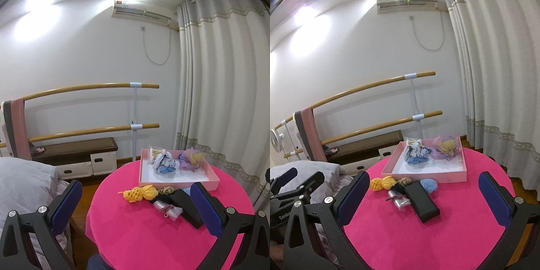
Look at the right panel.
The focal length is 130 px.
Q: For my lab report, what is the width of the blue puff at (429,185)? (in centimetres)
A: 3.9 centimetres
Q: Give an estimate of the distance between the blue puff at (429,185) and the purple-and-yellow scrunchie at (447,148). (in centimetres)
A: 16.7 centimetres
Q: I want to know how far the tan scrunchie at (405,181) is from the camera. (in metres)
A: 0.374 metres
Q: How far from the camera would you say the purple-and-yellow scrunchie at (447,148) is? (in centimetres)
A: 47.1 centimetres
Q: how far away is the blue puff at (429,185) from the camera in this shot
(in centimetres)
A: 35.3 centimetres
